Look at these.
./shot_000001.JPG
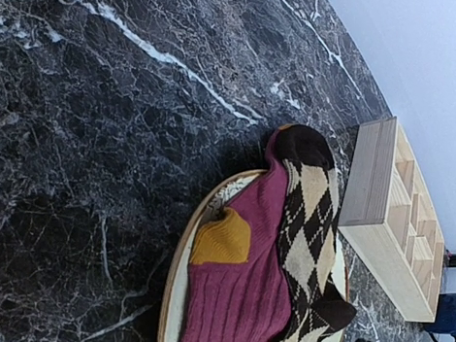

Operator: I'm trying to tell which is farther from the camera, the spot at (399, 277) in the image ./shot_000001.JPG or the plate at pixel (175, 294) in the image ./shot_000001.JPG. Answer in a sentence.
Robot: The farther one is the spot at (399, 277) in the image ./shot_000001.JPG.
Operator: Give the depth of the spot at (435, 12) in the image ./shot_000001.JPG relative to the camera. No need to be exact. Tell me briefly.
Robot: About 39 centimeters from the camera.
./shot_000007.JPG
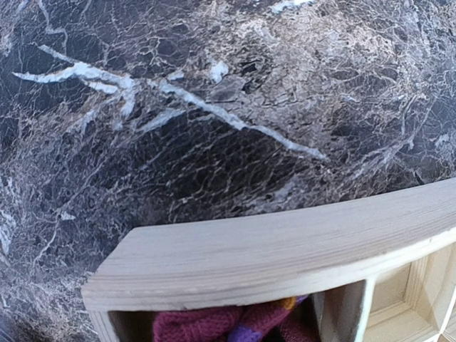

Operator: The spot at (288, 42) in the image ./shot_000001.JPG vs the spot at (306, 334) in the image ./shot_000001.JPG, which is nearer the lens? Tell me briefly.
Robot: the spot at (306, 334) in the image ./shot_000001.JPG
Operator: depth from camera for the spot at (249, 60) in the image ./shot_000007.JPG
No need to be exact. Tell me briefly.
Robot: 10 centimeters or so.
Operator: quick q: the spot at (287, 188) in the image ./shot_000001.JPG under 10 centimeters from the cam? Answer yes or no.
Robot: No
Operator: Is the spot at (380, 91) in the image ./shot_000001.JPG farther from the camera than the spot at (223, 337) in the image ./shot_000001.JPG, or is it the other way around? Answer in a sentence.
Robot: That's the spot at (380, 91) in the image ./shot_000001.JPG.
